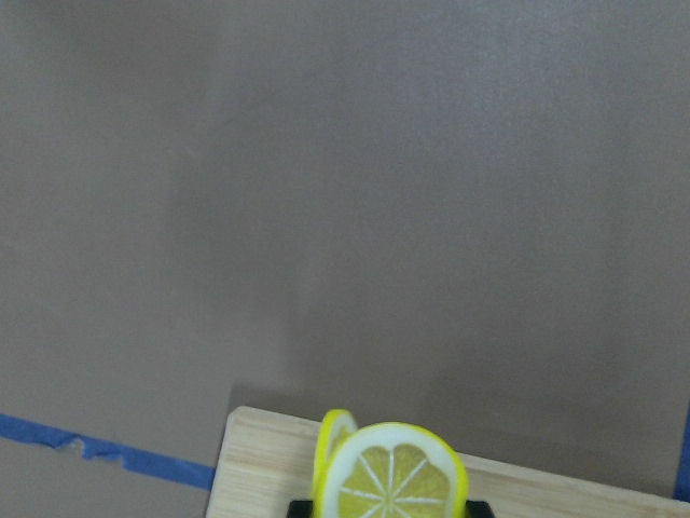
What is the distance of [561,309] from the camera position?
0.226m

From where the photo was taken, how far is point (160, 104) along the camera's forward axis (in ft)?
0.792

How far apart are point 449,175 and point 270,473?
15.3cm

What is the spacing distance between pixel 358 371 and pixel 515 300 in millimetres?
79

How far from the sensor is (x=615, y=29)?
24.0 cm

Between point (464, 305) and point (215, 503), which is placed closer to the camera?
point (215, 503)

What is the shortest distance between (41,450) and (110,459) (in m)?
0.032

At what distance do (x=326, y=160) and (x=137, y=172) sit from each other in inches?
3.55

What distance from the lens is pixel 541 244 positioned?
9.04 inches

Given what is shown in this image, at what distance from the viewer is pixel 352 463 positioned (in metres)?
0.155

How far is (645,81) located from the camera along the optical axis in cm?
23.7

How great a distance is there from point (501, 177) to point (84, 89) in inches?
8.10

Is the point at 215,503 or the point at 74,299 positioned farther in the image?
the point at 74,299

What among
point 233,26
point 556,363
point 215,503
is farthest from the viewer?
point 233,26

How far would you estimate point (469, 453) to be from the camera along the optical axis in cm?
22.0

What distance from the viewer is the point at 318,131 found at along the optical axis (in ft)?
0.781

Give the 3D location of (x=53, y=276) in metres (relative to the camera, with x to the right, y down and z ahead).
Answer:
(-0.137, 0.009, 0.234)

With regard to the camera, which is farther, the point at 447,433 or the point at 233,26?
the point at 233,26

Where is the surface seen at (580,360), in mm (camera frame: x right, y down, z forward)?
(105, 46, 224)

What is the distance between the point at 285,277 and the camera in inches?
9.09

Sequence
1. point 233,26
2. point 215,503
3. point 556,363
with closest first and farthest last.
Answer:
point 215,503 → point 556,363 → point 233,26

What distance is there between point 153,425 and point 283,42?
190 mm

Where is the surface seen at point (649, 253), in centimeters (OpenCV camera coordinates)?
(13.9, -0.2, 22.8)
